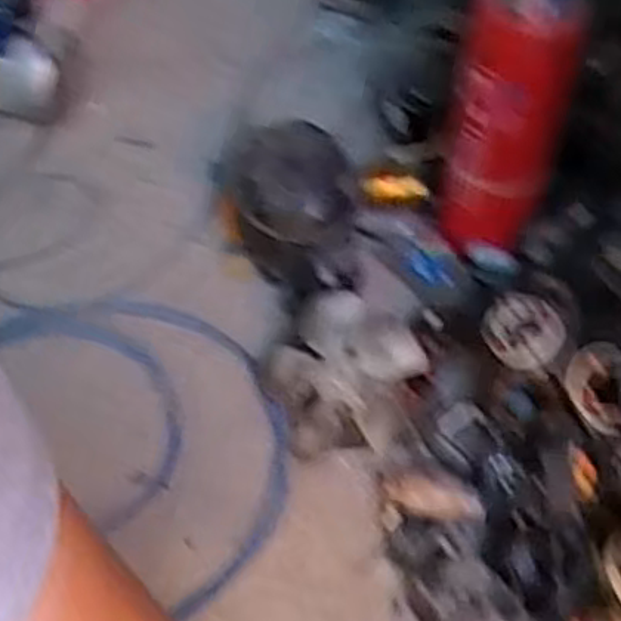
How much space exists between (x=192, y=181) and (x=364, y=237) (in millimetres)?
302

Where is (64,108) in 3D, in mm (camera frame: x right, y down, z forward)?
(-376, -309, 1339)

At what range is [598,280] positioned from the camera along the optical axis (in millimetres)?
1017

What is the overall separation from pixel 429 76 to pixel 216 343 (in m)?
0.48

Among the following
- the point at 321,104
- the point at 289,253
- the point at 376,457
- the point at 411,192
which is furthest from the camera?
the point at 321,104

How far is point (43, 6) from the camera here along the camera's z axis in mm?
1290

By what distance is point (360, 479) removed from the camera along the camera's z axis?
0.97 metres

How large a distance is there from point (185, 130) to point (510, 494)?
0.75 metres

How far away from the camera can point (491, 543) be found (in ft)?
2.99

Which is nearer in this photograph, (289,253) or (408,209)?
(289,253)

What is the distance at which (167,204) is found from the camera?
1259 millimetres

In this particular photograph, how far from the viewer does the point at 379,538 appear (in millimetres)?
922

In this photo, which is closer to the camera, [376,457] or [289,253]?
[376,457]

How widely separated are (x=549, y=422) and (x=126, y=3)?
0.98 meters

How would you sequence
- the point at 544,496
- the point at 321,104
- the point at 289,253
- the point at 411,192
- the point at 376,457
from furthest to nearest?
the point at 321,104 → the point at 411,192 → the point at 289,253 → the point at 376,457 → the point at 544,496

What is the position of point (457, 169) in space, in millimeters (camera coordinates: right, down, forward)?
(187, -180, 1125)

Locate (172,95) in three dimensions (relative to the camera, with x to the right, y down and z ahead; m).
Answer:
(-0.219, -0.341, 1.391)

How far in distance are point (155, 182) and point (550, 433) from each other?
2.176ft

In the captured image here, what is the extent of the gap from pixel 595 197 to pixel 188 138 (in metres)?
0.60

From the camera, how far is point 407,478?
37.01 inches

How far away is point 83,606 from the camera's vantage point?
0.826 ft

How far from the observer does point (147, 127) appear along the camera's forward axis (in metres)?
1.34
